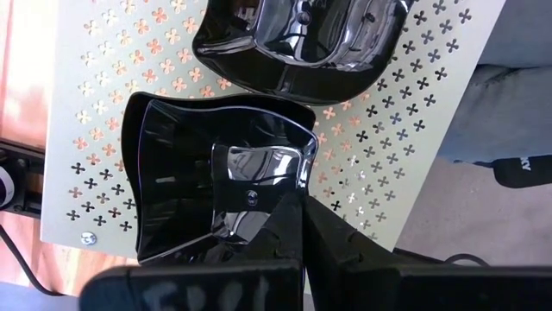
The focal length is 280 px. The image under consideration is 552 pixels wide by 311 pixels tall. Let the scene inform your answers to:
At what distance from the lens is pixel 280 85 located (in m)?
0.125

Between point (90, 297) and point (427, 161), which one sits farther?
point (427, 161)

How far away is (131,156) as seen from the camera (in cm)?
12.1

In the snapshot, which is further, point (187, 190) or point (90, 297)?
point (187, 190)

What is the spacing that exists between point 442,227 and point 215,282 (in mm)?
1550

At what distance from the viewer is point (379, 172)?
6.89 inches

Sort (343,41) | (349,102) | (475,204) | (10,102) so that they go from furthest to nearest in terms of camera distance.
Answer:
(475,204), (10,102), (349,102), (343,41)

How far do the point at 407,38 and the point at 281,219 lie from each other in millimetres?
130

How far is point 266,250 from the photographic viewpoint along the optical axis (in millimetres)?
64

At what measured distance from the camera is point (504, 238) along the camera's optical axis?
1.363m

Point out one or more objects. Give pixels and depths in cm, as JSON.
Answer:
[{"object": "wavy-rimmed square plate", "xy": [191, 180], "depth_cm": 12.6}]

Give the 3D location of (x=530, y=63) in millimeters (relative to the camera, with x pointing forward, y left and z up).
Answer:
(376, -342, 128)

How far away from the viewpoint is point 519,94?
0.411 m

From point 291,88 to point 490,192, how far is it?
1.518m

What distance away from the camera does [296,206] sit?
0.094m

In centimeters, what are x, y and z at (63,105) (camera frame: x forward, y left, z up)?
(15.1, 11.8, 2.8)

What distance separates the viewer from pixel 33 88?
0.287 m

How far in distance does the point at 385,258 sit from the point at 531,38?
435 mm
